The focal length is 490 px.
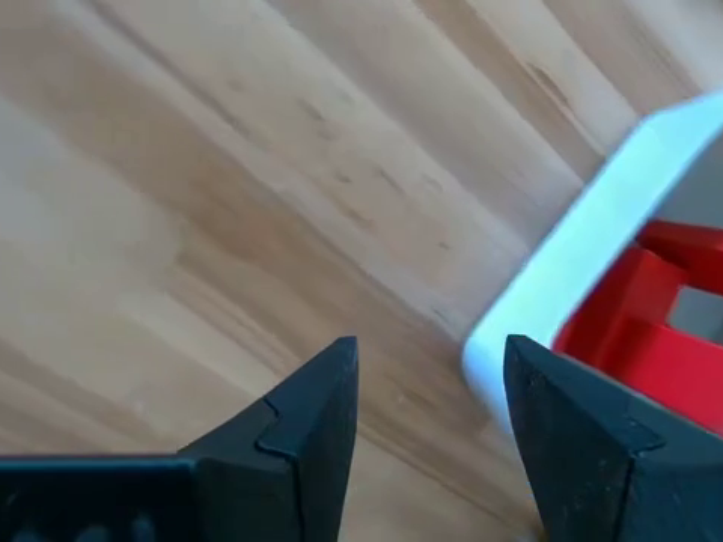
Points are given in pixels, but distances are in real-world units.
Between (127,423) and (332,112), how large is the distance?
0.526ft

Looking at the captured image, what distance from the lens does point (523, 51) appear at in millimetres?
222

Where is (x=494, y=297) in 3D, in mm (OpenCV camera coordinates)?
(67, 13, 241)

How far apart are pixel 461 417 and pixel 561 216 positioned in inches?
4.52

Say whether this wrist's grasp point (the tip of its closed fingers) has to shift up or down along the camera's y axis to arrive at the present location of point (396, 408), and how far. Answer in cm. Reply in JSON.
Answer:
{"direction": "down", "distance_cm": 4.9}

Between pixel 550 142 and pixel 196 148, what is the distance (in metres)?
0.162

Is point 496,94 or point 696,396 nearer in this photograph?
point 696,396

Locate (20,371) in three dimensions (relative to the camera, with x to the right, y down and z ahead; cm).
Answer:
(-13.7, 4.0, 20.3)

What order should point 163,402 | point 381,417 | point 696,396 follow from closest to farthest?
1. point 696,396
2. point 163,402
3. point 381,417

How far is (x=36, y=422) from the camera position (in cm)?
20.8

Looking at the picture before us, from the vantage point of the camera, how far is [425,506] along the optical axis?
9.97 inches

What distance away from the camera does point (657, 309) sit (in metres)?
0.224

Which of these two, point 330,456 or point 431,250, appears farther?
point 431,250

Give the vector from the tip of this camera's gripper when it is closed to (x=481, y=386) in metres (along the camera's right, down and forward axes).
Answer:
(0.037, 0.033, 0.109)

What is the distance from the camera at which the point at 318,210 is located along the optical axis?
0.216 metres

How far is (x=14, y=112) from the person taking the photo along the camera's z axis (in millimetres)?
187

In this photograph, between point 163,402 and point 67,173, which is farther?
point 163,402

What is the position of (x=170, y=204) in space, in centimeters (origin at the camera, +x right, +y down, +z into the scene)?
(-7.7, -2.7, 20.4)

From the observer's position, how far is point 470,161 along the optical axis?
22.6 centimetres

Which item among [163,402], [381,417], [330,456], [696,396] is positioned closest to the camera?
[330,456]

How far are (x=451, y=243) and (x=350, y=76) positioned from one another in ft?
0.287

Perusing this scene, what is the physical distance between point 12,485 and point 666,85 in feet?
0.969

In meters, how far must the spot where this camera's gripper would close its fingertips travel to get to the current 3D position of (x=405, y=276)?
0.123

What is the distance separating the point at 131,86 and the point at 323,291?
11.2 cm

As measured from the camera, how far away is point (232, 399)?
0.223m

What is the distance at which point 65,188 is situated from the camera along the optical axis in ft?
0.640

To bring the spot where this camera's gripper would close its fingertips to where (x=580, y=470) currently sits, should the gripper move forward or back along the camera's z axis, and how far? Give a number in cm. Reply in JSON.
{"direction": "back", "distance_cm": 3.8}
